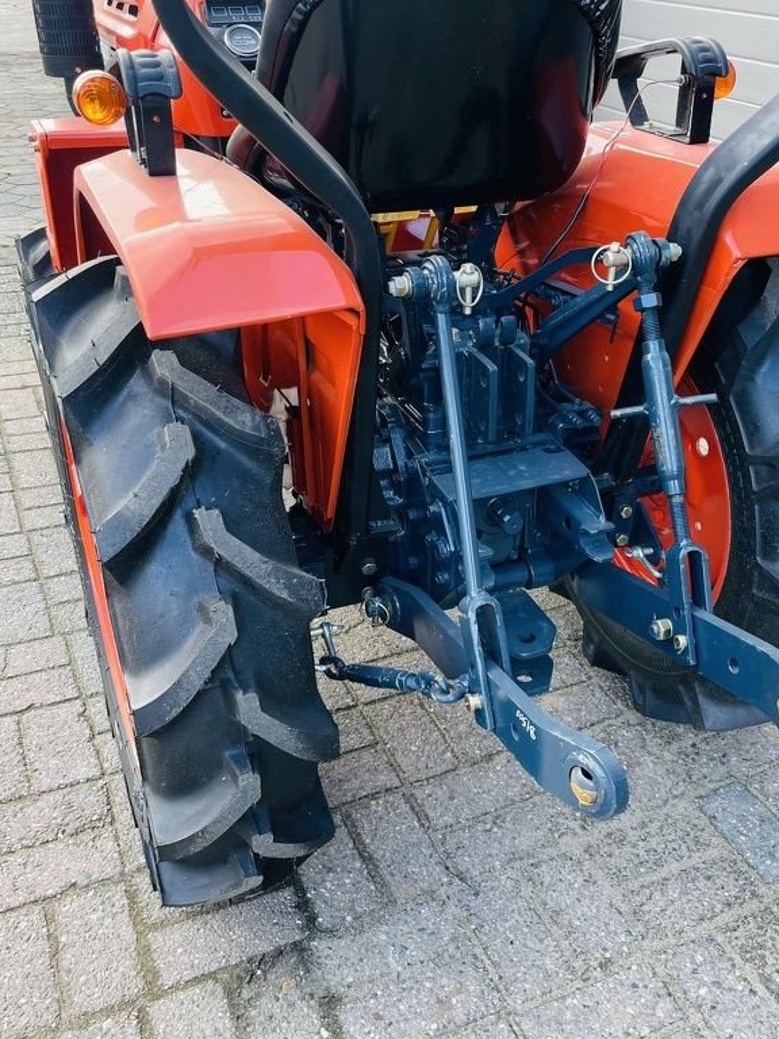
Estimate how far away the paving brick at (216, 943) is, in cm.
190.6
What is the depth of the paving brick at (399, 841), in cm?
211.1
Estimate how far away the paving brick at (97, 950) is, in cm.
186.8
